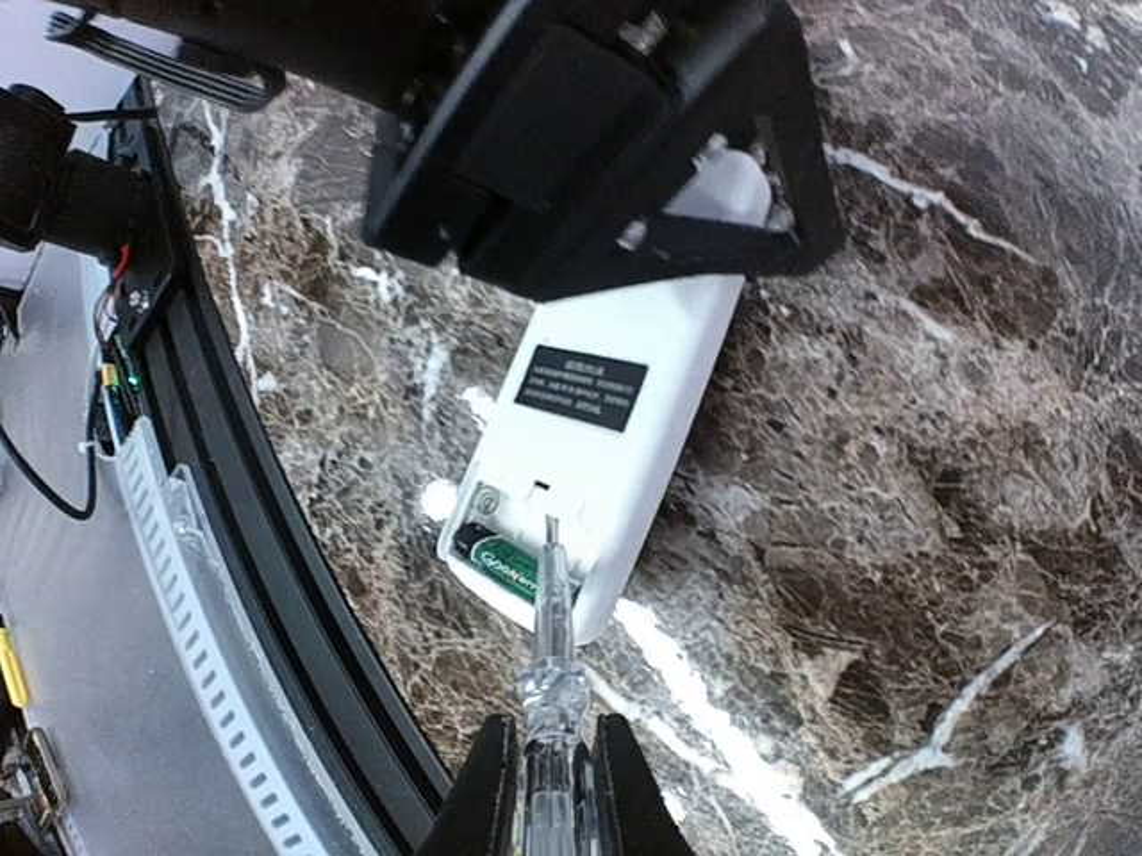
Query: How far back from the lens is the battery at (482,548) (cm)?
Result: 14
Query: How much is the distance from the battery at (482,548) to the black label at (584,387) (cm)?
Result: 4
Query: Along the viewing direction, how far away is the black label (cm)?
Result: 14
